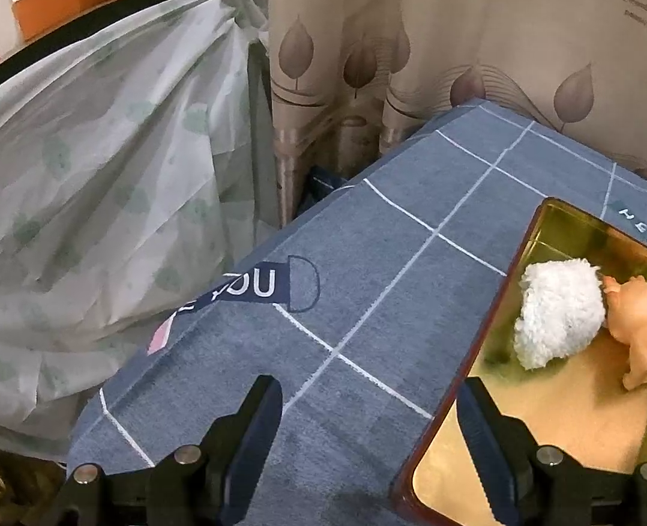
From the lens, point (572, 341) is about 17.7 centimeters away.
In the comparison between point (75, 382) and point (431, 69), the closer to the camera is point (431, 69).
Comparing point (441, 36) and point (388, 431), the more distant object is point (441, 36).
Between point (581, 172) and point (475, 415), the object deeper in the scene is point (581, 172).
